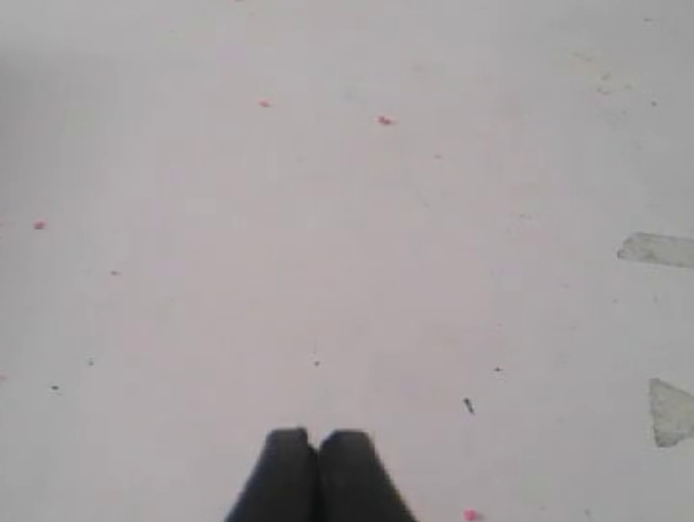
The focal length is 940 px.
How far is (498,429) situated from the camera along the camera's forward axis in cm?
32.6

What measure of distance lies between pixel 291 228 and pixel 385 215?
0.043m

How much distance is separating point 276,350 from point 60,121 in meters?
0.191

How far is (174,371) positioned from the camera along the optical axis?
0.333 metres

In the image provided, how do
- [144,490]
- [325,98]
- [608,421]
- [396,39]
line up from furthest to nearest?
[396,39] > [325,98] > [608,421] > [144,490]

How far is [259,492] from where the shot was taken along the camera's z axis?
0.320 ft

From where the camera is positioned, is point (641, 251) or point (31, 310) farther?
point (641, 251)

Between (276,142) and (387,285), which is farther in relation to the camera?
(276,142)

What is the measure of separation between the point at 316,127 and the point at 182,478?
222mm

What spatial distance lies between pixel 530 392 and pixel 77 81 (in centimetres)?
29.3

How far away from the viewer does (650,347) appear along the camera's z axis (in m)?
0.364

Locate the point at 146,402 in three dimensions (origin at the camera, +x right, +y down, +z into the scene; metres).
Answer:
(-0.069, 0.049, 0.321)

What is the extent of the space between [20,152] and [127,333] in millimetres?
138

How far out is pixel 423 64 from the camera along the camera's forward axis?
0.533m

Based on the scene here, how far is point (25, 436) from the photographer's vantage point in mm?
306

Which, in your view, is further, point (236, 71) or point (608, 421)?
point (236, 71)

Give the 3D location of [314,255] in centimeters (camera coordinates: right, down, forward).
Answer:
(-1.4, -0.2, 39.0)

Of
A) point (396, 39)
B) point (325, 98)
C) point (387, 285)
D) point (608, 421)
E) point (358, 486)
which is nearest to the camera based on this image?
point (358, 486)

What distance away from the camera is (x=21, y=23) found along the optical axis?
0.540m

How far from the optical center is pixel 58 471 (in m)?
0.297

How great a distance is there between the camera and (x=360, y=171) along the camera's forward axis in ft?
1.449

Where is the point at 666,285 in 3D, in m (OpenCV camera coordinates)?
(0.130, 0.010, 0.393)

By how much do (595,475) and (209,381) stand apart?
13.4 cm
